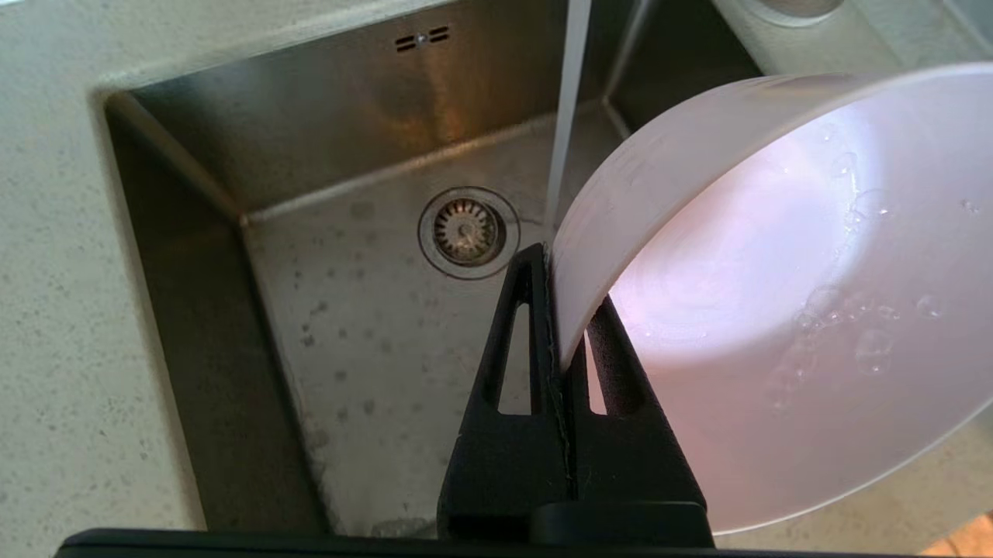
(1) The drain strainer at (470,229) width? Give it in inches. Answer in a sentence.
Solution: I'd say 4.4 inches.
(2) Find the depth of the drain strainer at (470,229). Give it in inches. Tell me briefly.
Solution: About 22.1 inches.
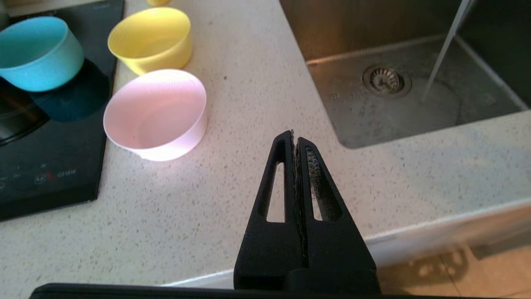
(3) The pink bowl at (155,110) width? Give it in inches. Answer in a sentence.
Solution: I'd say 4.8 inches.
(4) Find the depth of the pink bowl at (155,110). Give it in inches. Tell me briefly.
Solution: About 14.6 inches.
